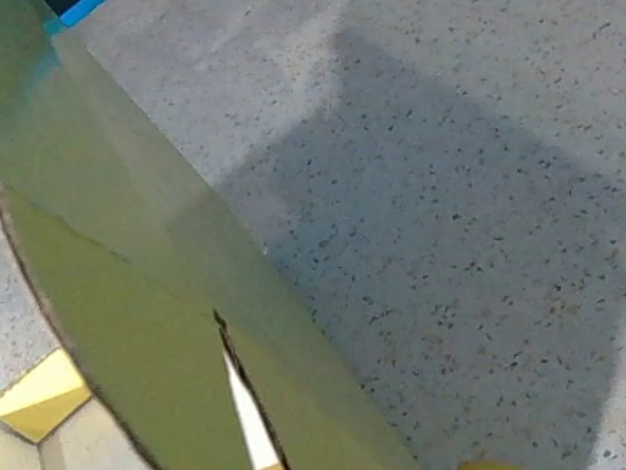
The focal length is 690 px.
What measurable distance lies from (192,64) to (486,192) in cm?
28.0

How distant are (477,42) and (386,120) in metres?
0.07

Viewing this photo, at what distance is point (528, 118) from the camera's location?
0.30 meters

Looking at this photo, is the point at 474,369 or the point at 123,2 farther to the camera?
the point at 123,2

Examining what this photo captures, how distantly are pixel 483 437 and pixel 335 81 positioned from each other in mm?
237

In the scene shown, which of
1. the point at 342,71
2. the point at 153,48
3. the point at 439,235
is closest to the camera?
the point at 439,235

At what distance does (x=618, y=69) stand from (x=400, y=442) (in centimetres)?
19.4

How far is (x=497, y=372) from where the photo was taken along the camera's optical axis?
0.23m

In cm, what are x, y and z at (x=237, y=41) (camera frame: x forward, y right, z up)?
(48.6, -5.2, 13.5)

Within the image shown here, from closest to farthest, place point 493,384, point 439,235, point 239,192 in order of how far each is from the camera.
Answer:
point 493,384 < point 439,235 < point 239,192

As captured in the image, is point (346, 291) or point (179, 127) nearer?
point (346, 291)

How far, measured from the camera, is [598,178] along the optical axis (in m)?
0.27

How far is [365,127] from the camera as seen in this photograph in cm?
35.8

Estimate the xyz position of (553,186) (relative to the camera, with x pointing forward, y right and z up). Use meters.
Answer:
(0.275, 0.099, 0.020)

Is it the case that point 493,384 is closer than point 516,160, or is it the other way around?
point 493,384

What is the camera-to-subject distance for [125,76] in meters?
0.53

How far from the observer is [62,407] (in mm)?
317

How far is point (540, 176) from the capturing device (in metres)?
0.28

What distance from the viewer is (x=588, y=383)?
0.22 m

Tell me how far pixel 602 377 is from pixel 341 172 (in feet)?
0.56

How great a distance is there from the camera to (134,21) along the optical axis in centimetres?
59.8

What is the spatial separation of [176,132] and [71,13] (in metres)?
0.35

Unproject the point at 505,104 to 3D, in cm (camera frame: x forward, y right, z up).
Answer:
(31.8, 9.1, 6.2)
